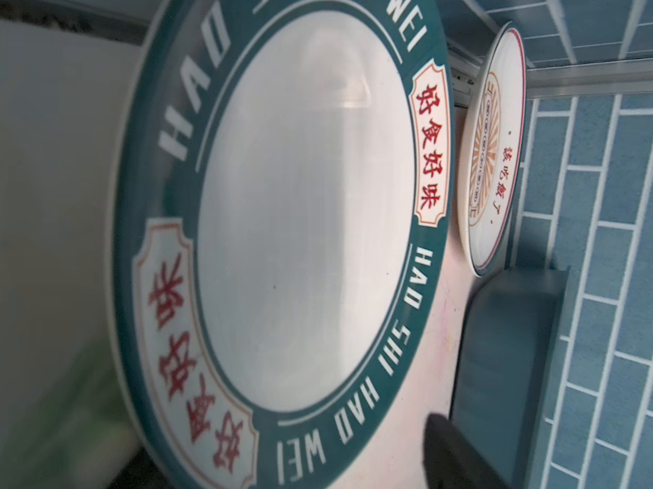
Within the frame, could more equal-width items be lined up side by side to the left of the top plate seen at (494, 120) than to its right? Yes
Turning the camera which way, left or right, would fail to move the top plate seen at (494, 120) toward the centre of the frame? Left
